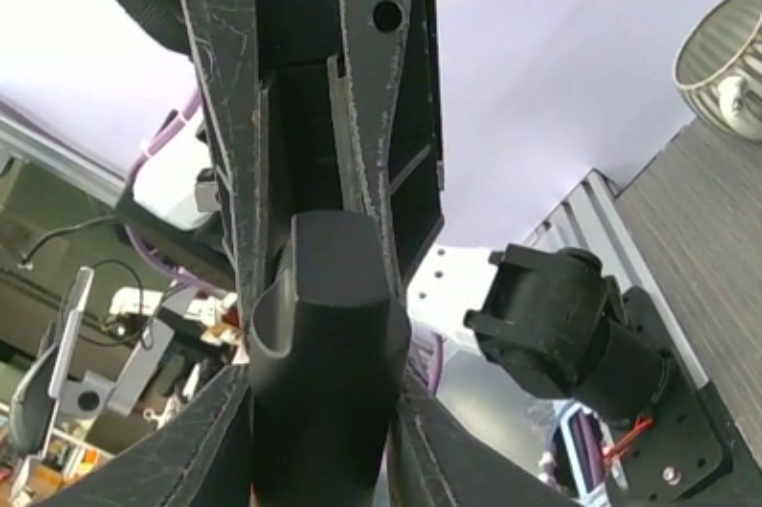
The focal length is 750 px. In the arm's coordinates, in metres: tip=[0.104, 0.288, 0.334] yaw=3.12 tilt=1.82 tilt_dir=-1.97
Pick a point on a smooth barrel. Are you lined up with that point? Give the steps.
Smooth barrel: pixel (326, 354)
Where the gripper would land if lowered vertically: below the image
Gap right in the image: about 0.023 m
Gap up in the image: about -0.037 m, ignoring height (the point only appears above the landing spot because of the viewpoint)
Image right, in the arm's axes = (cos(yaw), sin(yaw)) = (cos(3.12), sin(3.12)) = (-1.000, 0.022)
Image up, in the arm's axes = (-sin(yaw), cos(yaw)) = (-0.022, -1.000)
Move = gap right * image right + gap up * image up = 0.023 * (-1.000, 0.022) + (-0.037) * (-0.022, -1.000) = (-0.022, 0.038) m
Target = tip + move = (0.104, 0.288) + (-0.022, 0.038) = (0.082, 0.326) m
Length of the move = sqrt((-0.022)^2 + 0.038^2) = 0.044 m
Lined up (within 0.02 m)? 0.044 >= 0.02, so no
